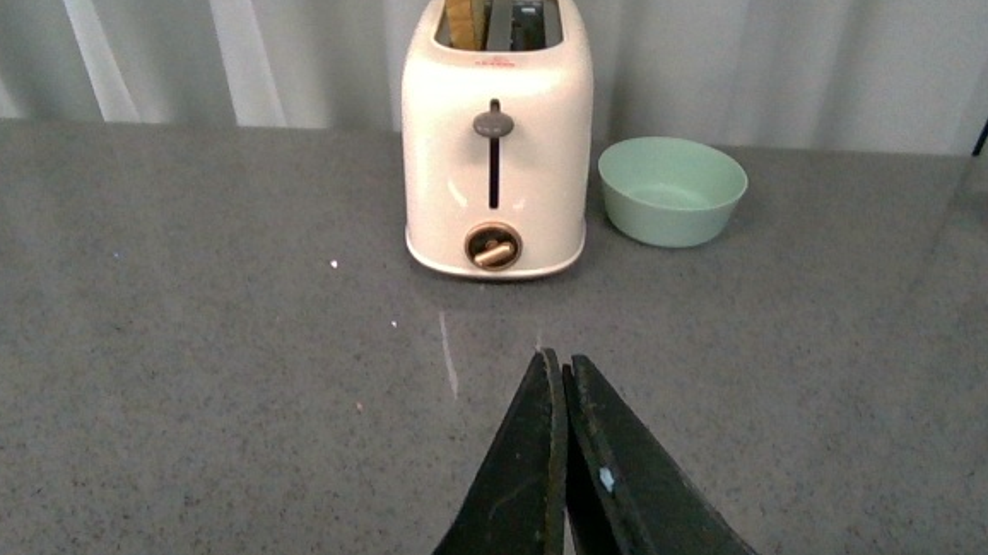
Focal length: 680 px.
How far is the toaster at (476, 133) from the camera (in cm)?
44.5
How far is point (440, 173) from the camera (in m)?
0.45
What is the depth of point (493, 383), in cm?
42.2
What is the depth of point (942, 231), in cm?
57.5
